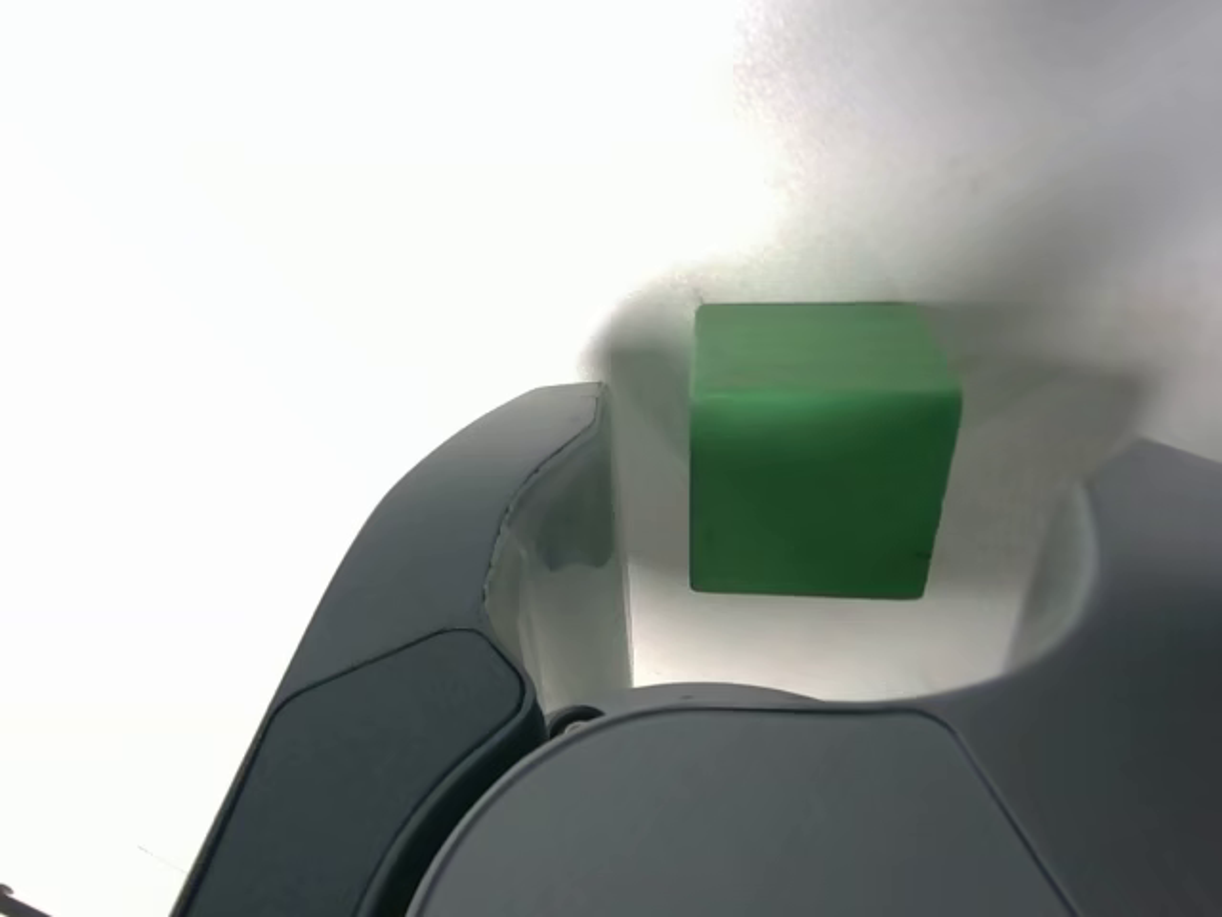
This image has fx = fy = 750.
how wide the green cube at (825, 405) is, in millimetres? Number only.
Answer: 37
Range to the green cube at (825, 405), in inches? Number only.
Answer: 4.1
